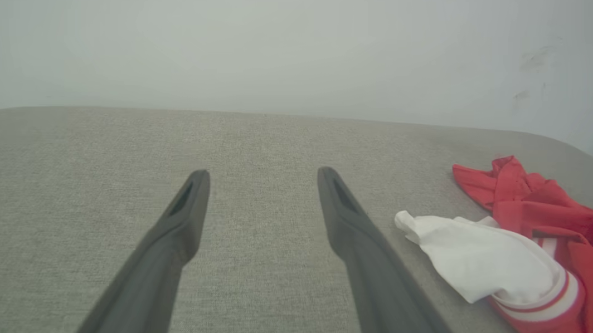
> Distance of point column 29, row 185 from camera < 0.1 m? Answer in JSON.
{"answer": false}
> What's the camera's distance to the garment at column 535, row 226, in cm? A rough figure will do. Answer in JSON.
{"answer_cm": 24}
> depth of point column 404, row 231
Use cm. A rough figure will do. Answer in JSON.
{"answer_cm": 26}
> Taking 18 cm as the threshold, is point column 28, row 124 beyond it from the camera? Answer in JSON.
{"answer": true}
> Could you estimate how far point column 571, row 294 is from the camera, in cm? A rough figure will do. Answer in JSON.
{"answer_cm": 19}
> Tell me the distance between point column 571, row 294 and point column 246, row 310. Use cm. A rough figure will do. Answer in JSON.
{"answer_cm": 22}
